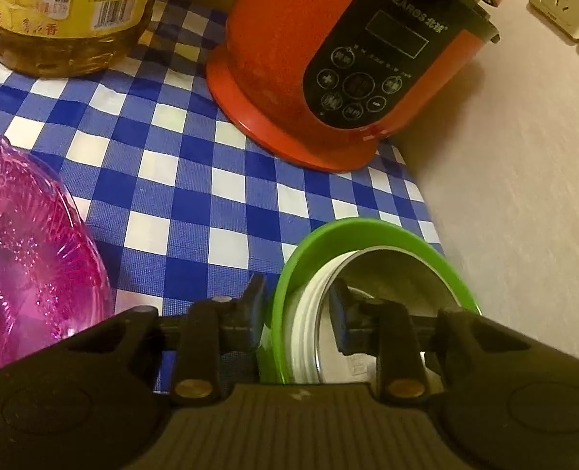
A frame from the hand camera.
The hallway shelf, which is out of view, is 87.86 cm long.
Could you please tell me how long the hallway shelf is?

It is 87.86 cm long.

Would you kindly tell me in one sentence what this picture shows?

A black gripper is over a green bowl with other bowls nested in it, on a blue-and-white checked cloth with a shiny pink bowl, a red appliance with a black control panel, and a container of yellowish liquid nearby.

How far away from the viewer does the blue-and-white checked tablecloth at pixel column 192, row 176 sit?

25.6cm.

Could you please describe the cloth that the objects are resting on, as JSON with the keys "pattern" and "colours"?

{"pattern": "checked", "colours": ["blue", "white"]}

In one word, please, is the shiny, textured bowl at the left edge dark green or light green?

Pink

